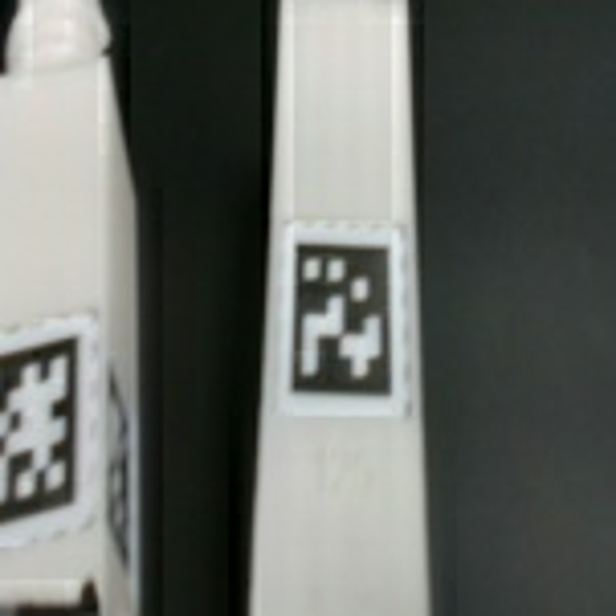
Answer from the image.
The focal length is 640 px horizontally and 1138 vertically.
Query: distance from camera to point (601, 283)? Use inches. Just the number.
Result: 6.5
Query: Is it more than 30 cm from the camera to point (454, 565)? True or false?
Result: False.
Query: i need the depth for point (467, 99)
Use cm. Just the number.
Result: 18.5
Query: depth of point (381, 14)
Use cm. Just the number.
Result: 15.1
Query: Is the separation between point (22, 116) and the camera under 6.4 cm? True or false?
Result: False.
